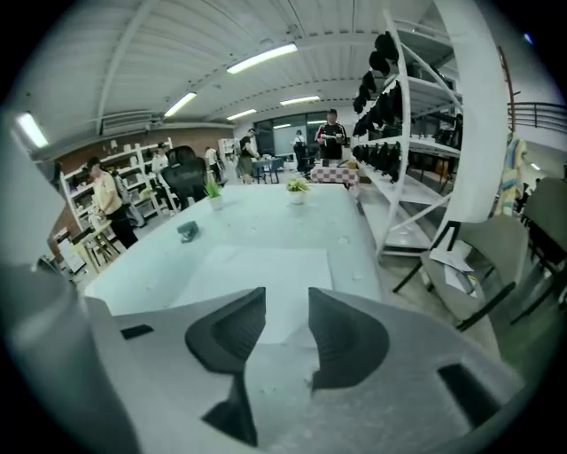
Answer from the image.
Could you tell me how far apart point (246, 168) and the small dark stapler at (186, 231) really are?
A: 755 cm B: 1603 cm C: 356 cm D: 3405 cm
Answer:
C
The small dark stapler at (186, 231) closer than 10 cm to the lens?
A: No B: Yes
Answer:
A
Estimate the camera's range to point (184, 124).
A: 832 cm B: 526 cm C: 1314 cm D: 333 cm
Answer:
D
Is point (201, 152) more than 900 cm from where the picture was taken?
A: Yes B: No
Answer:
B
